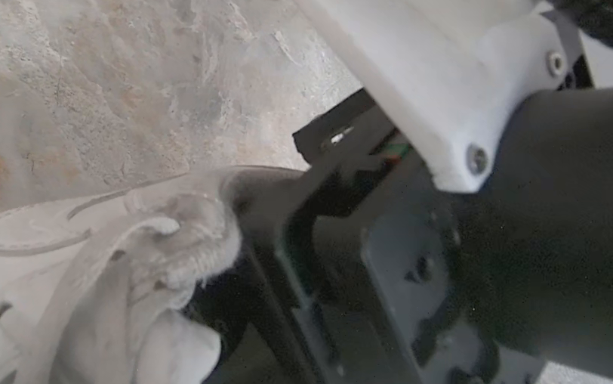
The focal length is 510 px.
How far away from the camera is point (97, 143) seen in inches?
8.11

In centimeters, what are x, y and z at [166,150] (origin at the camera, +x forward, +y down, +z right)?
(23.4, -1.8, -6.6)

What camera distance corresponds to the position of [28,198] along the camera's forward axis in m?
0.177

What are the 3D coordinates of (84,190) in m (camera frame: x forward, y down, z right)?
(0.197, 0.001, -0.091)

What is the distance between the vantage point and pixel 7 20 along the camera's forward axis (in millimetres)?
183

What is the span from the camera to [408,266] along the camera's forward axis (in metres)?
0.119

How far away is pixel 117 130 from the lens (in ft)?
0.706

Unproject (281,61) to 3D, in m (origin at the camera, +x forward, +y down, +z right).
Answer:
(0.316, -0.074, -0.017)

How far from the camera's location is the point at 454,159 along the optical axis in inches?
4.36

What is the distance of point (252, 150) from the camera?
27.9 centimetres

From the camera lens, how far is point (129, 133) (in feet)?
0.721

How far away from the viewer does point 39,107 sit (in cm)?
18.8
